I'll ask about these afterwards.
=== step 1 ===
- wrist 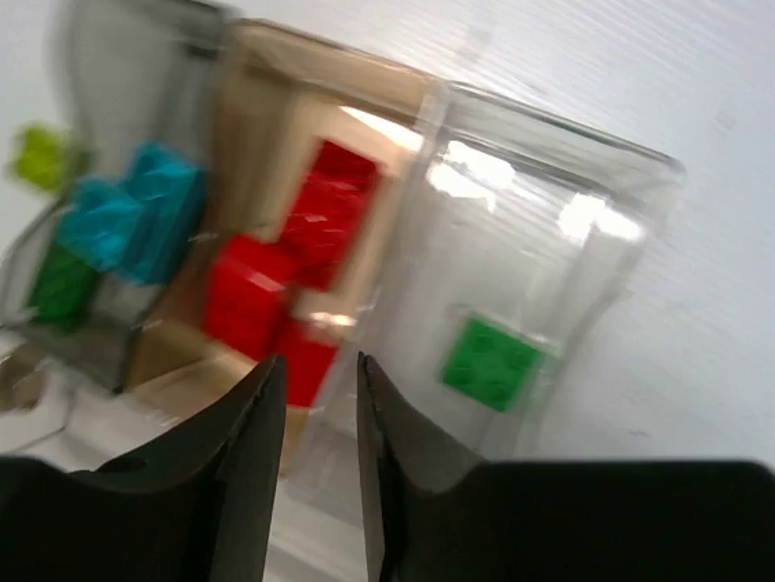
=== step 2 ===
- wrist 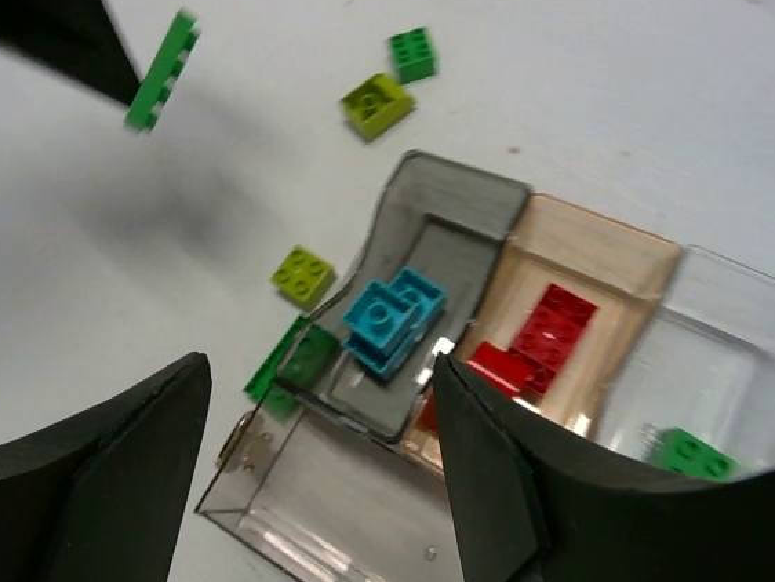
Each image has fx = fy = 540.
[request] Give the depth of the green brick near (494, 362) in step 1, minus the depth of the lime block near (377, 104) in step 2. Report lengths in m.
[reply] -0.17
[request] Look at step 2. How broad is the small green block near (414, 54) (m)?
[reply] 0.03
